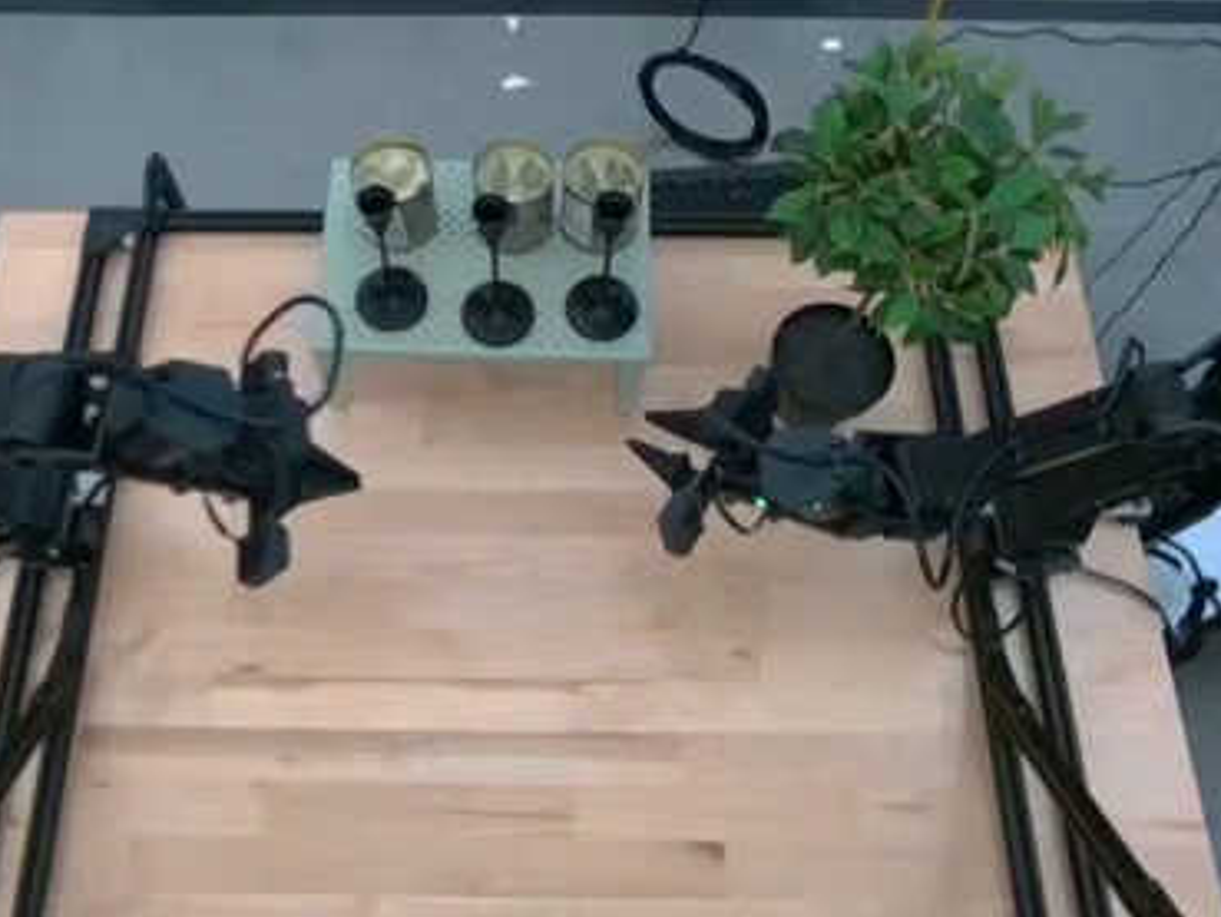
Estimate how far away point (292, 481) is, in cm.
79.9
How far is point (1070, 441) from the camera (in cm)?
73.0
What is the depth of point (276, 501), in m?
0.79
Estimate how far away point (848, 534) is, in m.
0.83
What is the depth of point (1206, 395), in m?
0.74
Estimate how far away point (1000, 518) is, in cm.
91.8
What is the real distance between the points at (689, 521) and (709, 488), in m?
0.05
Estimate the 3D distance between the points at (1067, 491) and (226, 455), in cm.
67.3
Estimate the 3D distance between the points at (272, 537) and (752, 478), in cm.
37.7
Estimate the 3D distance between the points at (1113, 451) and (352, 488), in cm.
55.9
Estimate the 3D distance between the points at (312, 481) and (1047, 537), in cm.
60.9
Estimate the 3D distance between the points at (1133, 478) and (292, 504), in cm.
63.9
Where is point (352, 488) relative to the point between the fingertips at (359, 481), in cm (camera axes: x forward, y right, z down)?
-1.5, -0.3, 0.4
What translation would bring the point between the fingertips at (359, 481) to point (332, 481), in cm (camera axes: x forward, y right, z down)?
-2.9, -1.7, -0.3
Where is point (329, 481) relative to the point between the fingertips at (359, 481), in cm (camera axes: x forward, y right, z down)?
-3.2, -1.9, -0.3
